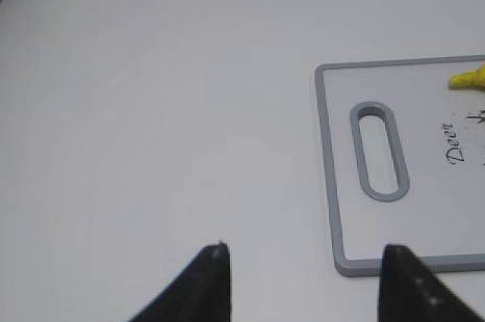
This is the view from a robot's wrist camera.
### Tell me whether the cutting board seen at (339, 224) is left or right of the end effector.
right

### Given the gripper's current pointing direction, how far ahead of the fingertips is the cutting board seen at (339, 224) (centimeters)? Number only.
25.1

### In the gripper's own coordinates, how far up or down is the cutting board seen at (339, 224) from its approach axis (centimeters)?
down by 12.3

